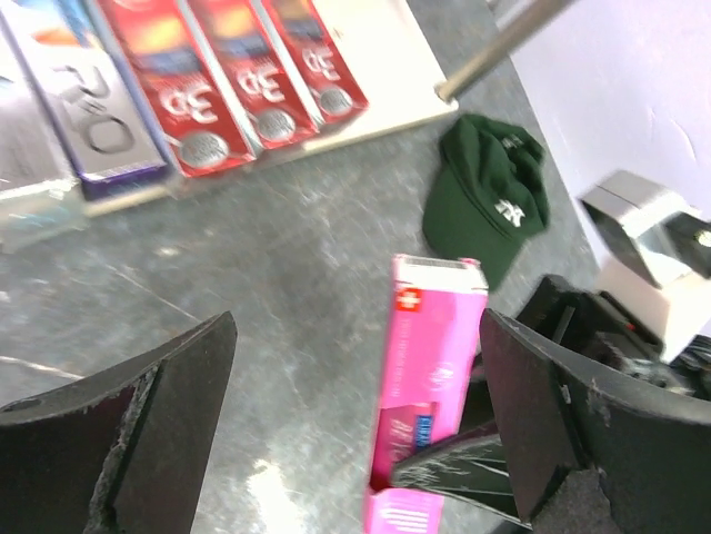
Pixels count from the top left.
If this photo were flipped vertically, which side would the dark green cloth at (487,203) be on, left or right?
(1) left
(2) right
(2)

If the silver toothpaste box at (107,141) were slid straight up to the top edge of the photo, would it still be in the left half?
(1) yes
(2) no
(1)

